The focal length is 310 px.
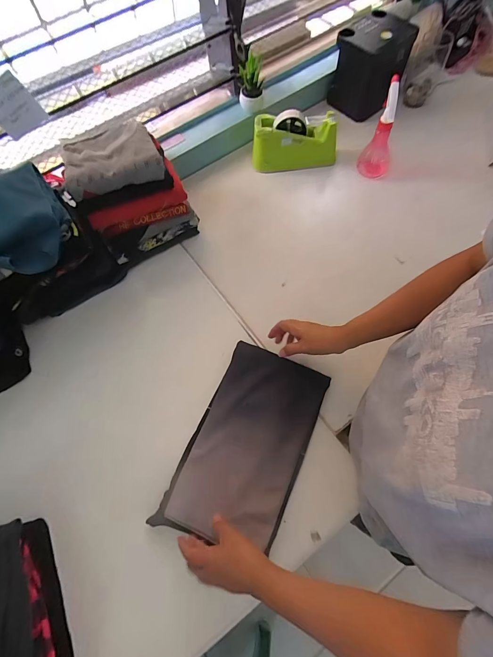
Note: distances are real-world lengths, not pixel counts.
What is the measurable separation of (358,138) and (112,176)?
62.7 centimetres

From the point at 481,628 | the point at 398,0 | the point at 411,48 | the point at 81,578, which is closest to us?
the point at 481,628

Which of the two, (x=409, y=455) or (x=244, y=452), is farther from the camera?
(x=244, y=452)

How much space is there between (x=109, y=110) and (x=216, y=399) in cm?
69.1

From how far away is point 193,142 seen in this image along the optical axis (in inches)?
29.26

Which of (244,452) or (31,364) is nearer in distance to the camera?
(244,452)

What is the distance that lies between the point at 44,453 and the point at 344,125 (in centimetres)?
100.7

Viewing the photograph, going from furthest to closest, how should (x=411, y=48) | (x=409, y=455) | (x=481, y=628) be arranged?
(x=411, y=48), (x=409, y=455), (x=481, y=628)

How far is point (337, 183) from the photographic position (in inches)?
30.25

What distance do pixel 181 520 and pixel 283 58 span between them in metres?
1.055

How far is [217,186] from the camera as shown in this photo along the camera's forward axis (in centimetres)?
73.4

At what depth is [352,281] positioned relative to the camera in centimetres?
76.3

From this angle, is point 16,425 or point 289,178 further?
point 289,178

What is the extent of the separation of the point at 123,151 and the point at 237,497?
0.621m

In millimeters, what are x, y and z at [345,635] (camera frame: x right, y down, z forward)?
(93, 290, 295)

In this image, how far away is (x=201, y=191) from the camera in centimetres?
72.1

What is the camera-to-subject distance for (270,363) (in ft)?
1.887

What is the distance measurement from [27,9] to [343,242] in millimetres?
830

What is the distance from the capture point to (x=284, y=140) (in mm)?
713

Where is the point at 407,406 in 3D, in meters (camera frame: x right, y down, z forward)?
(0.166, 0.080, 0.322)

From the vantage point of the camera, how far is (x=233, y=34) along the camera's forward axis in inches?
25.27

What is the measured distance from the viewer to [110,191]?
566 millimetres

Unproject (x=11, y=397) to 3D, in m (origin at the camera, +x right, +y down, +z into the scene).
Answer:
(-0.468, 0.136, 0.621)
